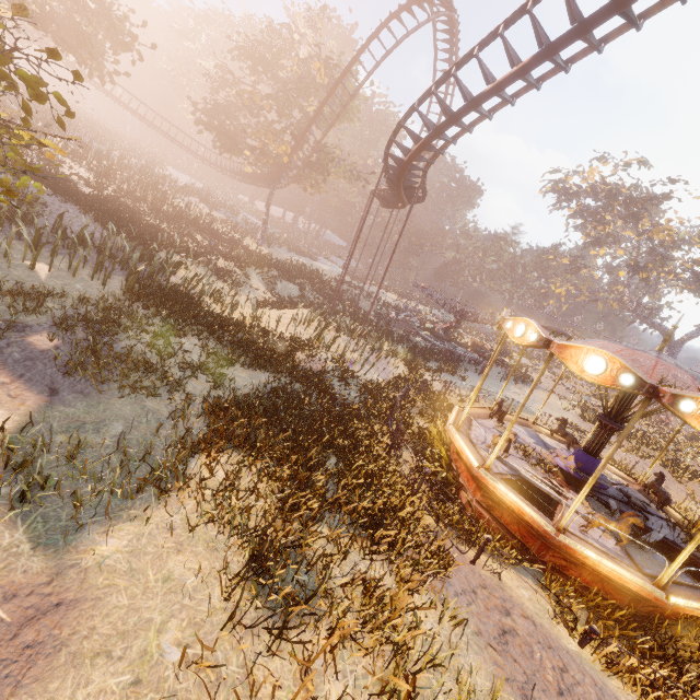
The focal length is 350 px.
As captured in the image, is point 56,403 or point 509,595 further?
point 509,595

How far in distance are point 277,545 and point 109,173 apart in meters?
31.5

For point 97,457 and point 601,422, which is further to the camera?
point 601,422

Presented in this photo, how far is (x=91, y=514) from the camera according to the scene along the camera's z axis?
4.24 metres

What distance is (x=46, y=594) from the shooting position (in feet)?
11.1

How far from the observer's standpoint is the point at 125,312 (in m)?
9.45

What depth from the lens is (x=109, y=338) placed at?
25.7 feet

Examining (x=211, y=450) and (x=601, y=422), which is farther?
(x=601, y=422)

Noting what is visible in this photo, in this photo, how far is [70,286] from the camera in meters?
9.65

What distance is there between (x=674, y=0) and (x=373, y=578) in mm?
14453

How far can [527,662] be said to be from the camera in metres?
5.09

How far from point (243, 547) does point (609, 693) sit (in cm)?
582

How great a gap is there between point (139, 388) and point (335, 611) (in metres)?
5.41

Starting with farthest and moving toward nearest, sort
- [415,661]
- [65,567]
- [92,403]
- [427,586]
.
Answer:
[92,403], [427,586], [415,661], [65,567]

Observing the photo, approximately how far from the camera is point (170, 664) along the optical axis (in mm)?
3229

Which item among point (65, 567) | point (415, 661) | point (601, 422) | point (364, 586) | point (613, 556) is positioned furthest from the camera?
point (601, 422)

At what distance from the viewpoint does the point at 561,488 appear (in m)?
9.76

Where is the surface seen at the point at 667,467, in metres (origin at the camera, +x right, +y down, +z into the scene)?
(18.61, 6.89, 20.50)

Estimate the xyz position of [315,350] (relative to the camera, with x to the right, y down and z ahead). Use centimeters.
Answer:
(-142, 2, 1446)

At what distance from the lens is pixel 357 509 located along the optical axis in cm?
619

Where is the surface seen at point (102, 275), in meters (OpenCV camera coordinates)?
(-8.02, -2.43, 11.34)

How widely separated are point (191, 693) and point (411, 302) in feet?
153

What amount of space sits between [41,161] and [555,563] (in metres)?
30.4
